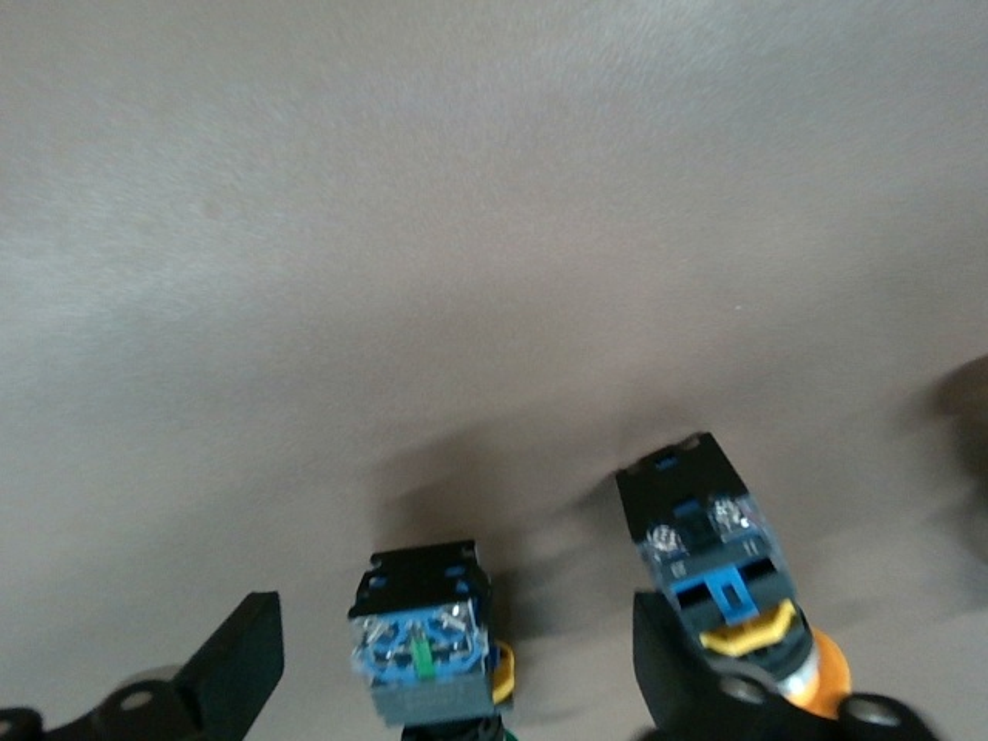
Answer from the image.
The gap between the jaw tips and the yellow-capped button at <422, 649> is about 1.5 centimetres.
